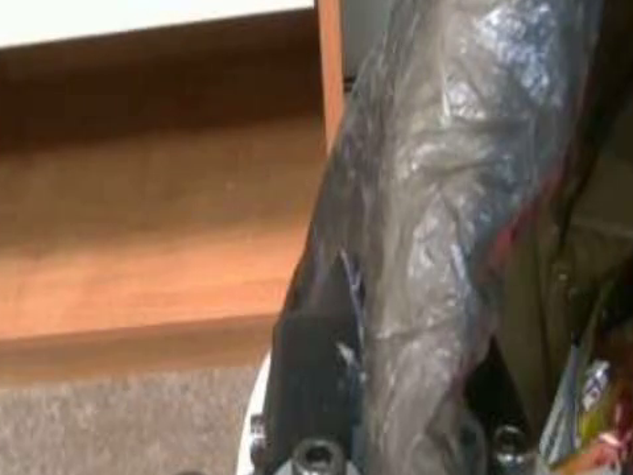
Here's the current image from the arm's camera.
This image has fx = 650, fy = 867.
Let me know the depth of the surface at (87,393). approx. 19.7 inches
Depth estimate for the surface at (265,253), please. approx. 19.2 inches
Under 2 inches from the camera, the surface at (393,312)? Return a boolean. false
Distance of the surface at (136,302) from the lens? approx. 18.4 inches
For this image, determine the depth of the surface at (394,269). approx. 3.9 inches
From the camera, how far is the surface at (451,94)? approx. 4.1 inches
Where along the depth axis is the surface at (422,317), counting from the camera? approx. 3.8 inches
